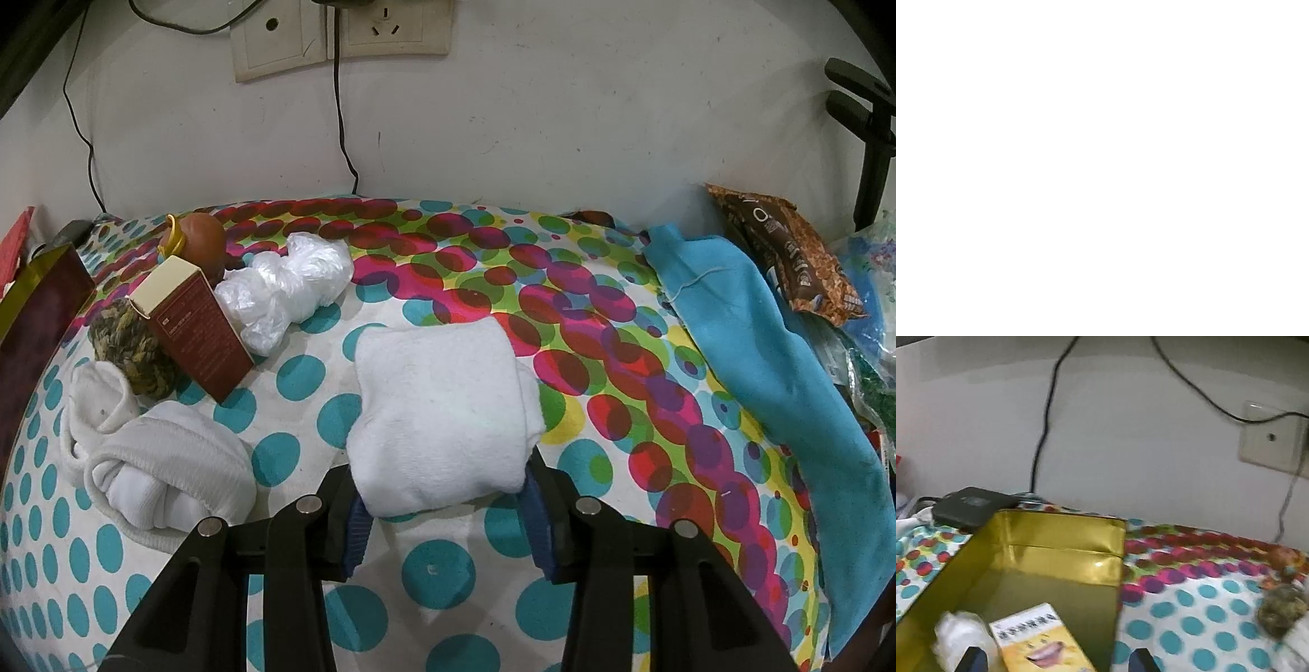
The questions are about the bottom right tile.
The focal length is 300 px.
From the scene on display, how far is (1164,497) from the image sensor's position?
1.426 ft

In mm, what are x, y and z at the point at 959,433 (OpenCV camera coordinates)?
(-233, -131, 453)

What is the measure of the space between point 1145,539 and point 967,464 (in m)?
0.321

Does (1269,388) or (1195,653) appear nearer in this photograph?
(1195,653)

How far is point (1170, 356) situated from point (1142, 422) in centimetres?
10.5

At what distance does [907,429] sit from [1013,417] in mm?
227

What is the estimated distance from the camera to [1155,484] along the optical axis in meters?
0.429

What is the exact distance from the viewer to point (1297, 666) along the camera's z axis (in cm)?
18.0

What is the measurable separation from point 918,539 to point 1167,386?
0.404 metres

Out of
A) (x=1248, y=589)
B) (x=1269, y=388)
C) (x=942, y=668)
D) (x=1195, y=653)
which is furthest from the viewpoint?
(x=1269, y=388)

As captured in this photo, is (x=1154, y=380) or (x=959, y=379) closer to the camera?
(x=1154, y=380)

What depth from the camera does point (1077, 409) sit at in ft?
1.343

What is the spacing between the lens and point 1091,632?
239 mm

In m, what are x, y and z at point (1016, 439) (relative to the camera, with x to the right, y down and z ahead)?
(-0.129, -0.106, 0.443)

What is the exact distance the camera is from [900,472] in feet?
1.640

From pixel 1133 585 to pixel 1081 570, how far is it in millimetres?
59

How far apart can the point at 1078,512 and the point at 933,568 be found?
0.753 feet

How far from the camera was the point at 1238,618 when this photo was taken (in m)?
0.263

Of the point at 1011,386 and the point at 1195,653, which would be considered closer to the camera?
the point at 1195,653

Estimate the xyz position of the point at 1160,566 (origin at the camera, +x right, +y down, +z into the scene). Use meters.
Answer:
(0.069, 0.070, 0.339)

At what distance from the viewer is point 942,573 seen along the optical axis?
8.68 inches

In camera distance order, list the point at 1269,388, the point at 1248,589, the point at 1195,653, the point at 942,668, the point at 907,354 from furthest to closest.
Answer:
the point at 907,354 → the point at 1269,388 → the point at 1248,589 → the point at 1195,653 → the point at 942,668

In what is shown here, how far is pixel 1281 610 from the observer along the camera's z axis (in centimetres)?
22.7
